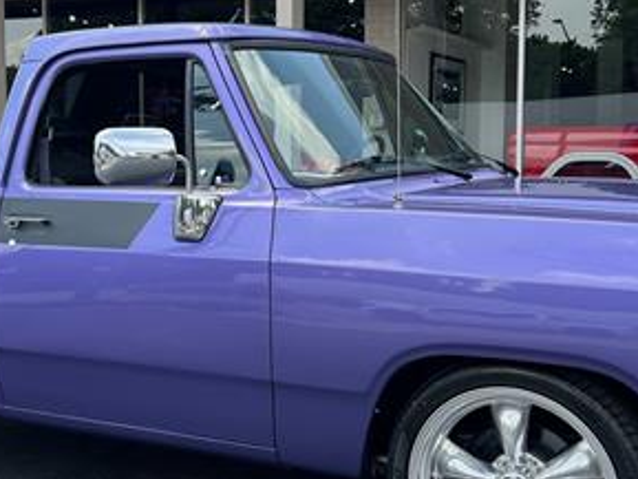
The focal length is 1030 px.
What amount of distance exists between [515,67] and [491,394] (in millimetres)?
8086

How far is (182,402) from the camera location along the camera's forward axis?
11.9 feet

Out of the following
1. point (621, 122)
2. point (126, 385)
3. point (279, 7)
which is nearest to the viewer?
point (126, 385)

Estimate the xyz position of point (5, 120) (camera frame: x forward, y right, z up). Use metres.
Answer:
(4.09, -1.27, 0.48)

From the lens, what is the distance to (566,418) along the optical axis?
313 cm

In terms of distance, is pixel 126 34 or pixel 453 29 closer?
pixel 126 34

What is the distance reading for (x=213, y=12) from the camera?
1235 cm

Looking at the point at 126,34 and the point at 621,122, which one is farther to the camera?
the point at 621,122

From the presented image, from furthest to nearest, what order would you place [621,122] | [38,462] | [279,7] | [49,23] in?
[49,23] > [621,122] > [279,7] > [38,462]

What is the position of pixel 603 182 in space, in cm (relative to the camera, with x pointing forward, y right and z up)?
(430, 117, 24)

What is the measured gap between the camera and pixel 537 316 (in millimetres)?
3023

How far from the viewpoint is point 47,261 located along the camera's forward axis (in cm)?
381

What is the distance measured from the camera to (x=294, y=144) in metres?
3.64

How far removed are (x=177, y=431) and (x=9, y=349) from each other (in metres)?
0.78

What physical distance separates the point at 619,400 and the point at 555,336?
0.29m

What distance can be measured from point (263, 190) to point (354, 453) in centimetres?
93

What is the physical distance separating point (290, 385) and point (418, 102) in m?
1.68

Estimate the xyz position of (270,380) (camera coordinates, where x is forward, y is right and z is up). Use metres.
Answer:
(3.41, -0.16, -0.47)

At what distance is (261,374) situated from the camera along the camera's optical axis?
3.42 meters

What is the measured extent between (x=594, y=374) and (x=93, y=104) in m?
2.16

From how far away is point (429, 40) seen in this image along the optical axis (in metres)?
11.1

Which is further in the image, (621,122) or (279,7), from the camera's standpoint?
(621,122)

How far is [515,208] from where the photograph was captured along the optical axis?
10.8 ft
